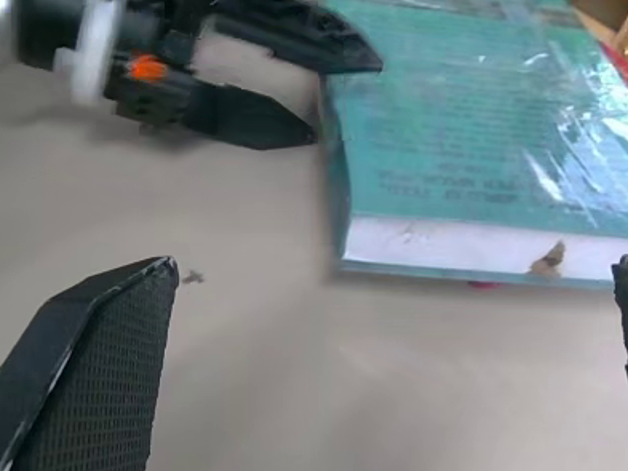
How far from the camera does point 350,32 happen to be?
259 mm

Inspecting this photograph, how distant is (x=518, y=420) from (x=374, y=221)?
0.319ft

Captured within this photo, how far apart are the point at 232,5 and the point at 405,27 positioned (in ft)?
0.424

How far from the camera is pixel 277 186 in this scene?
1.001 feet

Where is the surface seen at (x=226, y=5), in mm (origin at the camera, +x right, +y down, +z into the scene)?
(-33, -89, 241)

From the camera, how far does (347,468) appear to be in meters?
0.215

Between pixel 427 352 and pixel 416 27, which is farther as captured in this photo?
pixel 416 27

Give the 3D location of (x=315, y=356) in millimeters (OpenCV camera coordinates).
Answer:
(1, 47, 244)

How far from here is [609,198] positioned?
26.2cm

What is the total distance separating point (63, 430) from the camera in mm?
65

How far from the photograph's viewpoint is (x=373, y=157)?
25.7 cm

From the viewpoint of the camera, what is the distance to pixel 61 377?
66 millimetres

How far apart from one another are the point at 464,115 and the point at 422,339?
0.344 ft

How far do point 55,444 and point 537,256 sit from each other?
0.741 ft

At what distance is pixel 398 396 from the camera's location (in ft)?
0.788

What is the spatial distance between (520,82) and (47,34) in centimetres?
22.3

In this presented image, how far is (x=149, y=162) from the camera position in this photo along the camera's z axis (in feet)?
0.962

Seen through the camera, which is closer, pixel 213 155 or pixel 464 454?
pixel 464 454

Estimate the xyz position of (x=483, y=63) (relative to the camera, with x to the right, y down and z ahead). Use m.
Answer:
(0.090, -0.091, 0.327)

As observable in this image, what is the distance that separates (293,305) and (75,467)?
192 millimetres
